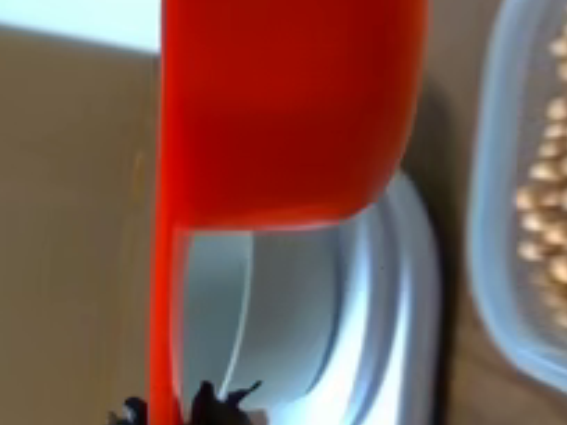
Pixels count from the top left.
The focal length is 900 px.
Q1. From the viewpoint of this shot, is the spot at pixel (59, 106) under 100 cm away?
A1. No.

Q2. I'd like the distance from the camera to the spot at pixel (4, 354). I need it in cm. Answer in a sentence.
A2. Looking through the camera, the spot at pixel (4, 354) is about 115 cm away.

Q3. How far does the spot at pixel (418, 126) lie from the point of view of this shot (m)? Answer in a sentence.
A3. From the viewpoint of this photo, the spot at pixel (418, 126) is 0.45 m away.

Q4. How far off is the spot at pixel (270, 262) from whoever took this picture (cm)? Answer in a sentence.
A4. The spot at pixel (270, 262) lies at roughly 39 cm from the camera.

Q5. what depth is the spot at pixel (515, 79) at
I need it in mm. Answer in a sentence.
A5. Seen from the camera, the spot at pixel (515, 79) lies at a depth of 243 mm.

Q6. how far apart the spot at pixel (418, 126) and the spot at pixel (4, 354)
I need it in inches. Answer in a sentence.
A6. A straight line from the spot at pixel (418, 126) to the spot at pixel (4, 354) would be 33 in long.

